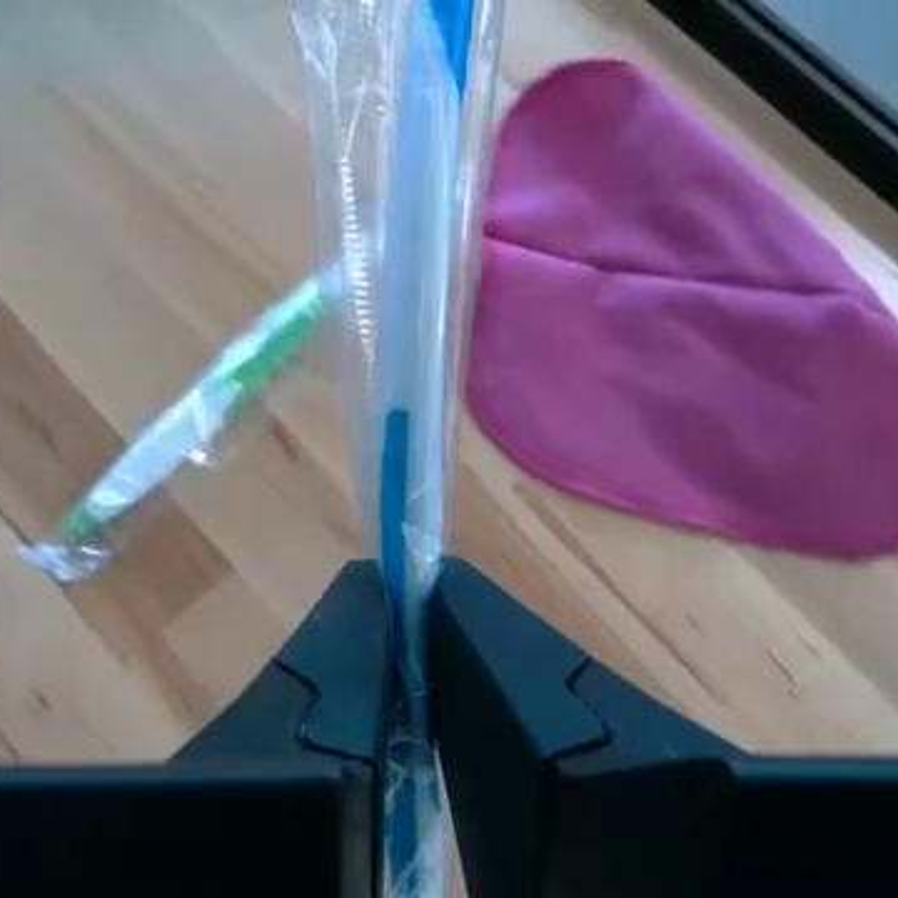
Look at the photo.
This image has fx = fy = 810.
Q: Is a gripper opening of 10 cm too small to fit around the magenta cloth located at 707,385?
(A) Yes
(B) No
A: A
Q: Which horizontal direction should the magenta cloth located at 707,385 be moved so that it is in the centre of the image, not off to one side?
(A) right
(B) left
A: B
